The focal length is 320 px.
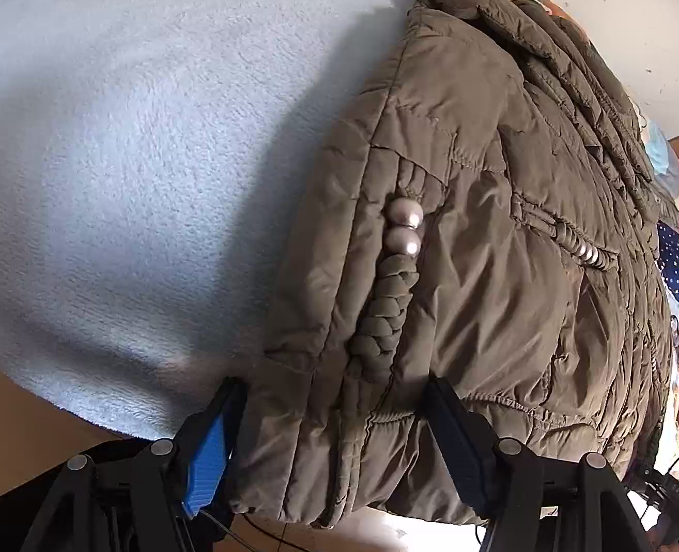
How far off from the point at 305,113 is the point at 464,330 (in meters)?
0.11

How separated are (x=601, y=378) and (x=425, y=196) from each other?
146 mm

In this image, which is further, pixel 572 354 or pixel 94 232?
pixel 572 354

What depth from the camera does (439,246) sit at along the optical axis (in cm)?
10.6

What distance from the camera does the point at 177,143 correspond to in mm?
97

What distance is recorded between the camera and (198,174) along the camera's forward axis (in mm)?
99

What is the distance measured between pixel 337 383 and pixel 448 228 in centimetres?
6.6

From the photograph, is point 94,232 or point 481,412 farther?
point 481,412

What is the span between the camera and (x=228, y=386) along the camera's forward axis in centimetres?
9.5

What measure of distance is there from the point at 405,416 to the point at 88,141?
15.0cm

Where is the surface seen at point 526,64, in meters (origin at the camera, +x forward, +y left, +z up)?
(0.201, -0.166, 0.193)

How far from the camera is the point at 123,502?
1.82 inches

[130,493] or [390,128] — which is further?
[390,128]

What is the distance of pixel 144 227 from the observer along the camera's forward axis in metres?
0.09

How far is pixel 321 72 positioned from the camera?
0.13 m

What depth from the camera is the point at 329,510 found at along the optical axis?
84 millimetres

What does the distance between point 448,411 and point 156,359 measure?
0.10m

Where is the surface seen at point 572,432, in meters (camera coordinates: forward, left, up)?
(0.125, -0.131, -0.084)

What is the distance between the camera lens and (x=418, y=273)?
0.339 ft

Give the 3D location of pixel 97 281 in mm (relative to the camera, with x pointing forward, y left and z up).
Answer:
(85, 82, 0)

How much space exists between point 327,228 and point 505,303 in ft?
0.24

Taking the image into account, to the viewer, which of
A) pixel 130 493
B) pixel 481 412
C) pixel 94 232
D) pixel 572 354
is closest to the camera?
pixel 130 493

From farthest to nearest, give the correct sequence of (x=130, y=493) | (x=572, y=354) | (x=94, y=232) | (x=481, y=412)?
(x=572, y=354) → (x=481, y=412) → (x=94, y=232) → (x=130, y=493)
